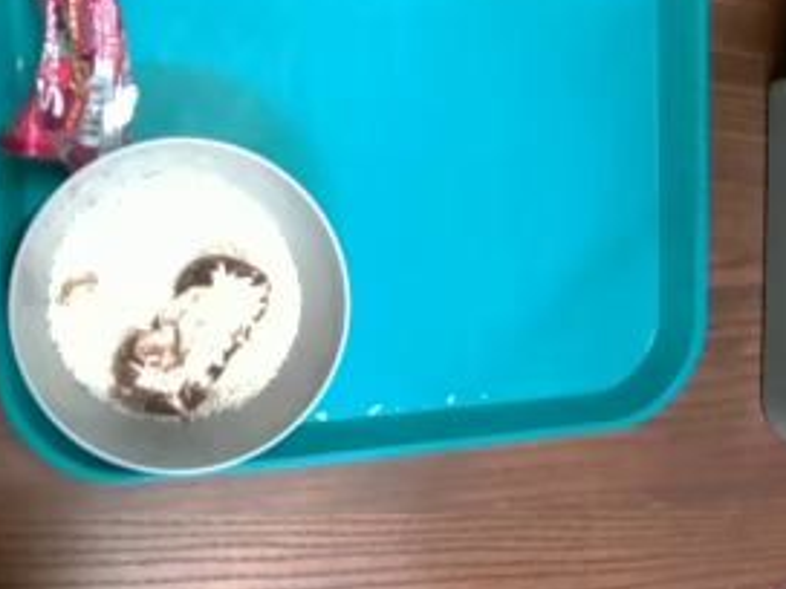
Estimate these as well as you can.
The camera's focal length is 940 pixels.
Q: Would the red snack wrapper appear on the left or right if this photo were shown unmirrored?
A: left
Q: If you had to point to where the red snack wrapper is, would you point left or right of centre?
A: left
